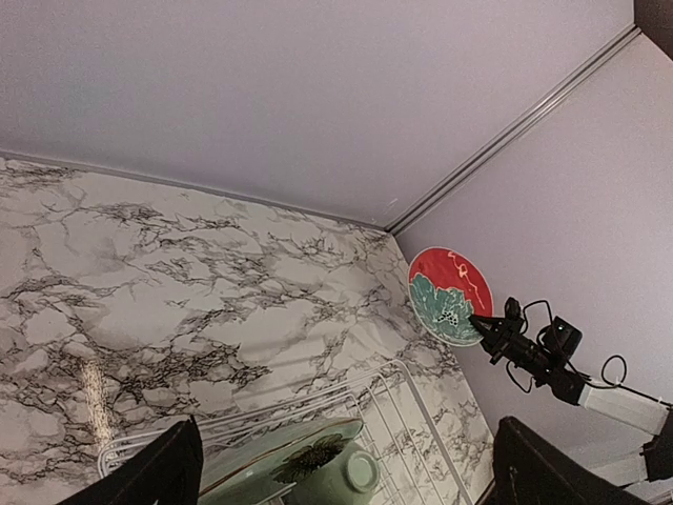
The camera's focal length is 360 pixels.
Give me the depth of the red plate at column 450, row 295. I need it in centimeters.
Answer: Around 71.8 centimeters.
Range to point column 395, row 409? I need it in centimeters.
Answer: Close to 58.7 centimeters.
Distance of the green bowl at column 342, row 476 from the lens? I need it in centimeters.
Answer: Roughly 34.4 centimeters.
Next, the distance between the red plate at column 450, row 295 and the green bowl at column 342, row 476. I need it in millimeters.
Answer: They're about 467 millimeters apart.
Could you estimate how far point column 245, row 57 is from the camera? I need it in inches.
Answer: Looks like 16.4 inches.
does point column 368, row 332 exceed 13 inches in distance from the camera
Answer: Yes.
